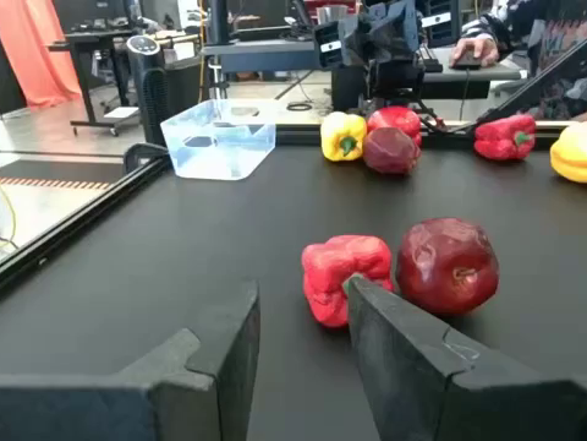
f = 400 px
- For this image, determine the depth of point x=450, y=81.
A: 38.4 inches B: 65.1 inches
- A
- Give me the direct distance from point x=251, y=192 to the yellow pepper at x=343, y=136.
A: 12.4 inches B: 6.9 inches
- B
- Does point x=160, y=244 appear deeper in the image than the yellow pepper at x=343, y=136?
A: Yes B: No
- B
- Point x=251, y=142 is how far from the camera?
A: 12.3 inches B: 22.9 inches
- B
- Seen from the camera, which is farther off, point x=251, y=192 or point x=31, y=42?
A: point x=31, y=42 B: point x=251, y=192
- A
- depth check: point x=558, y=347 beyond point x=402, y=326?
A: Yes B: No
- A
